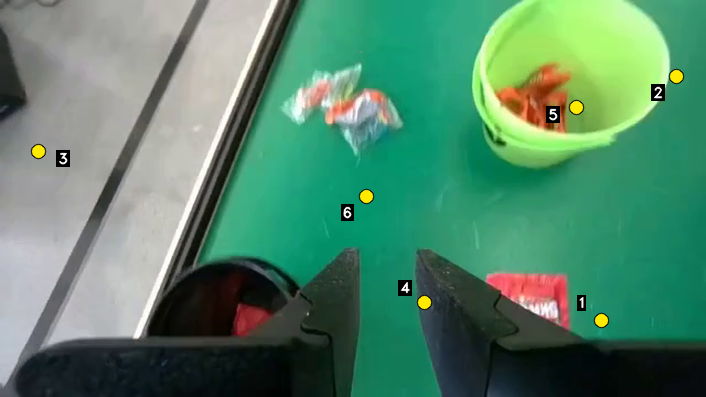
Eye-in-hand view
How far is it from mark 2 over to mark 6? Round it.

Roughly 37 cm

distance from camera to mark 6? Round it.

Roughly 43 cm

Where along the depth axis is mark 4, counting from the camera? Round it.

Roughly 10 cm

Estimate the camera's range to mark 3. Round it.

Roughly 170 cm

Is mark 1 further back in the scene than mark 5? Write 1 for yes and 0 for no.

0

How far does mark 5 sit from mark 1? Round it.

Roughly 23 cm

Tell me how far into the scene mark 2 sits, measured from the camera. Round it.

Roughly 39 cm

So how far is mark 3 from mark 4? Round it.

Roughly 224 cm

